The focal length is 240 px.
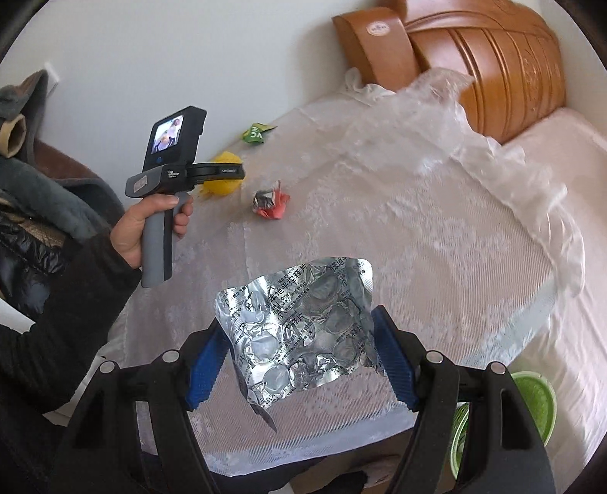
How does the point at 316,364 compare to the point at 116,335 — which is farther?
the point at 116,335

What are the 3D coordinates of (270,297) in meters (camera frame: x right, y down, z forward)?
(-0.017, 0.026, 0.118)

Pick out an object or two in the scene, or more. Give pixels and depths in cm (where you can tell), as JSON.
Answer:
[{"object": "wooden headboard", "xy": [494, 61]}, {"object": "green wrapper", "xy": [256, 133], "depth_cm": 45.8}, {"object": "yellow net", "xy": [221, 186]}, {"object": "clear plastic bag", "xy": [475, 158]}, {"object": "silver foil pill blister sheet", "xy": [302, 339], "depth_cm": 11.5}]

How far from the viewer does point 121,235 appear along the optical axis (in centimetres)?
19.7

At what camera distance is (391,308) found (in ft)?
0.63

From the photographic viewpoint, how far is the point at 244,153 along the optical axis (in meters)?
0.46

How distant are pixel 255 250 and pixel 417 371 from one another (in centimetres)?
25.0

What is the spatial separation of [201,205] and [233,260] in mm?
175

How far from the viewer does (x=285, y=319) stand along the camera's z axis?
0.12 meters

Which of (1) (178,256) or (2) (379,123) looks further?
(1) (178,256)

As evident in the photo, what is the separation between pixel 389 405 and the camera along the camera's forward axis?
150mm

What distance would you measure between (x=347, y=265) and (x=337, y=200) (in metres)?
0.18

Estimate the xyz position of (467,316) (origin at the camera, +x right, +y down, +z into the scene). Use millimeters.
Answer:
(140, 59, 160)

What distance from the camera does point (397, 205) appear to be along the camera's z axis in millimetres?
248

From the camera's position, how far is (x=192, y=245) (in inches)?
13.82

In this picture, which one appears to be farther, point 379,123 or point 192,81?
point 192,81

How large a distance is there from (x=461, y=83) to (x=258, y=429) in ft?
1.52

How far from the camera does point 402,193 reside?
0.25 meters
